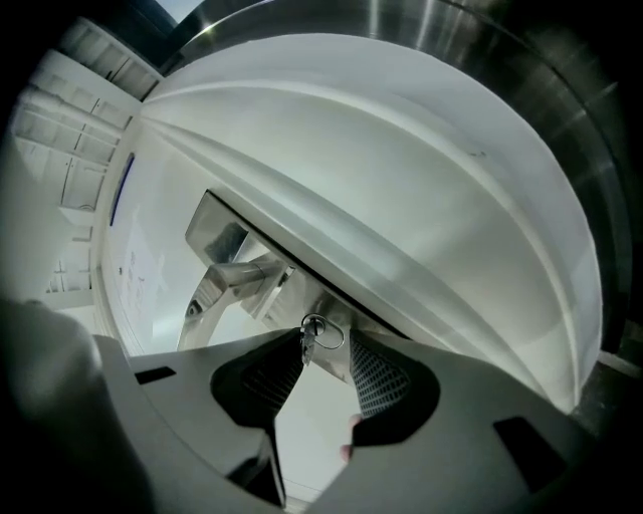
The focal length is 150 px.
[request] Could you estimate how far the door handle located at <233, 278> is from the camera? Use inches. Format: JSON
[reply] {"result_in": 3.4}
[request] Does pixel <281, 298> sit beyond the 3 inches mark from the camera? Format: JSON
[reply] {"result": true}
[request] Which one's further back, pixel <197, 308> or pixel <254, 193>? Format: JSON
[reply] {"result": "pixel <254, 193>"}
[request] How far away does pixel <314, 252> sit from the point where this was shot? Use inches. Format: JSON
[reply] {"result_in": 4.9}
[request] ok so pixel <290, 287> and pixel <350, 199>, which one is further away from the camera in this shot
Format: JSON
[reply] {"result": "pixel <290, 287>"}
